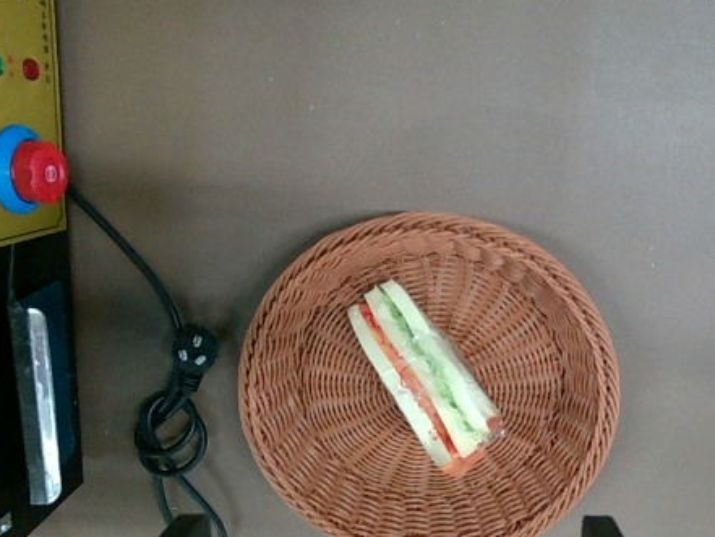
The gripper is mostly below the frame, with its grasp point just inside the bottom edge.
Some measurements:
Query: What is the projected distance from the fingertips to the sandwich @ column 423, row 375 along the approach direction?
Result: 26.9 centimeters
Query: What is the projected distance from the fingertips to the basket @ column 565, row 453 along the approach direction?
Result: 33.9 centimeters
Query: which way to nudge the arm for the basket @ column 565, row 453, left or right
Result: right
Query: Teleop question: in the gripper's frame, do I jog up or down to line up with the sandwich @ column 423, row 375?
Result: down
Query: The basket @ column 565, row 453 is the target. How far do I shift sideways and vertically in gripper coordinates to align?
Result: 11.0 centimeters to the right; 11.2 centimeters down
